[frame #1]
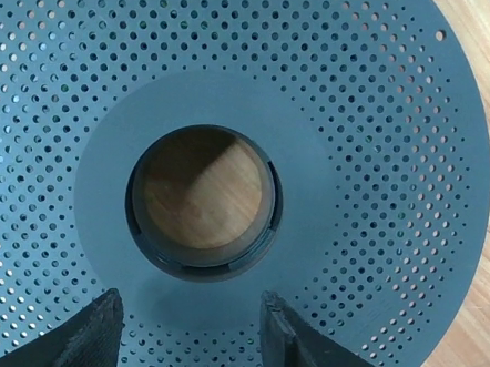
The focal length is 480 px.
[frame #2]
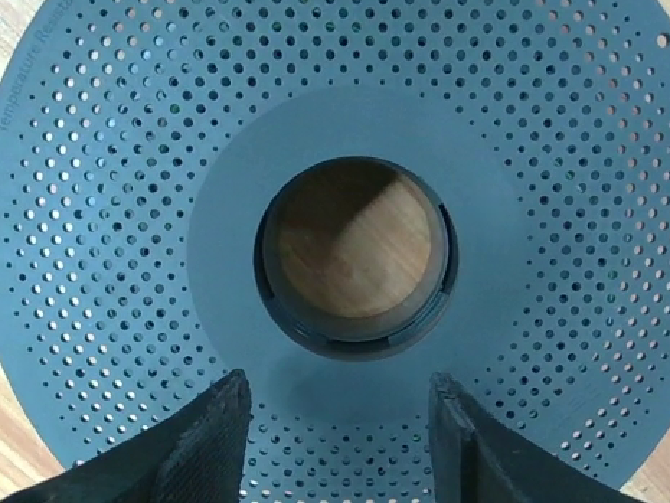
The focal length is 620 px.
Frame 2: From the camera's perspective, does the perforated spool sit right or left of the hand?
left
